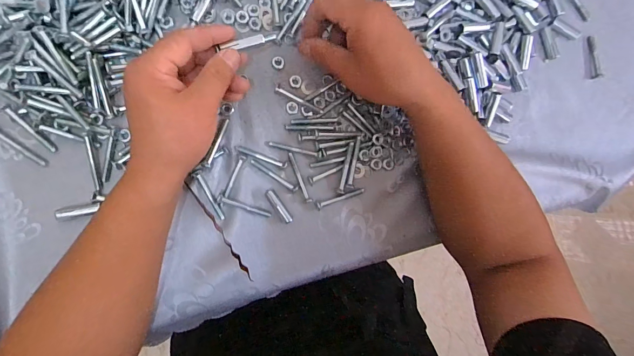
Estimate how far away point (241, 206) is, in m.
0.348
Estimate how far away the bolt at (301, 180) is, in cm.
36.5
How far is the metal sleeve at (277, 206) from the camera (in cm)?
36.0
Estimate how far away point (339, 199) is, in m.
0.369
